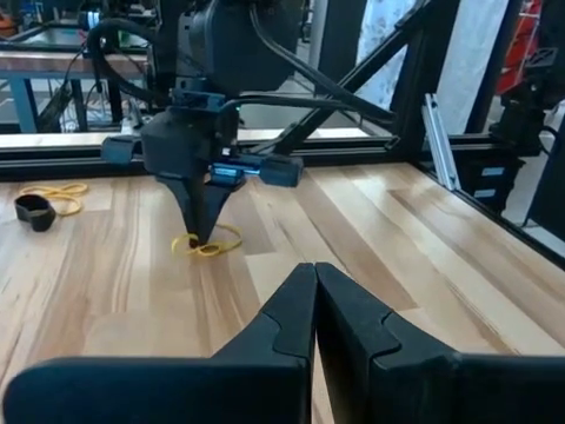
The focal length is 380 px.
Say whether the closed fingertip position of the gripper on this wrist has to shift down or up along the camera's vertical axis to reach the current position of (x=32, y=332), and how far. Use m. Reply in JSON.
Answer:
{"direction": "down", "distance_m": 0.067}

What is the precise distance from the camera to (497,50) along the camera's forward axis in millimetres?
2221

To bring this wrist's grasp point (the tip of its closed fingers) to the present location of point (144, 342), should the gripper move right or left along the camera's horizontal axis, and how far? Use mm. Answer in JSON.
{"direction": "left", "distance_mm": 110}

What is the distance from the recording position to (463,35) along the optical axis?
2.424m

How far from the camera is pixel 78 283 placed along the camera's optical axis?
321 mm

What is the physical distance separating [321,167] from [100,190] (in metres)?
0.306

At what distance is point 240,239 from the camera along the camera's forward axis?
1.299 ft

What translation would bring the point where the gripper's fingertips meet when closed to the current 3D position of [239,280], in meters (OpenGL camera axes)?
(-0.048, -0.041, -0.230)

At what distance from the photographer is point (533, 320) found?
0.319 meters

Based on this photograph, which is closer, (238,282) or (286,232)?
(238,282)

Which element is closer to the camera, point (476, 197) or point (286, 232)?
point (286, 232)

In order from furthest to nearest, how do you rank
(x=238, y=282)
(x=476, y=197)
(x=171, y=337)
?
(x=476, y=197), (x=238, y=282), (x=171, y=337)

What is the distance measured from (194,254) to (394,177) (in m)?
0.332

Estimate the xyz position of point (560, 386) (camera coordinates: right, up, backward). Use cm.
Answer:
(2.6, -1.7, -3.6)

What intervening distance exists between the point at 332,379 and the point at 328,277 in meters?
0.023

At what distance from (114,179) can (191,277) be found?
0.234m

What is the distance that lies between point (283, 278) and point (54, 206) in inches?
10.92

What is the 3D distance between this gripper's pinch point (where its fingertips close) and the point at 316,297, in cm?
2.7

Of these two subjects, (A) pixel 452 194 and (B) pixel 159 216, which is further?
(A) pixel 452 194

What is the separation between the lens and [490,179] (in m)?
0.675

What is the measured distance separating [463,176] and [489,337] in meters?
0.420

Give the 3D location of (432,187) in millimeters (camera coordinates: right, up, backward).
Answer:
(214, 34, -545)

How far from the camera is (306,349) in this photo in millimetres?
60

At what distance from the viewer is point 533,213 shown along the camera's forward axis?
214.5 cm

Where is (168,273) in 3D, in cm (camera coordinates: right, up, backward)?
(-10.2, -5.5, -34.0)

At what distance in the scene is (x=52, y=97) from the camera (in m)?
1.861

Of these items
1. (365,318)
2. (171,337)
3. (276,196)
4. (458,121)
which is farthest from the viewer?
(458,121)
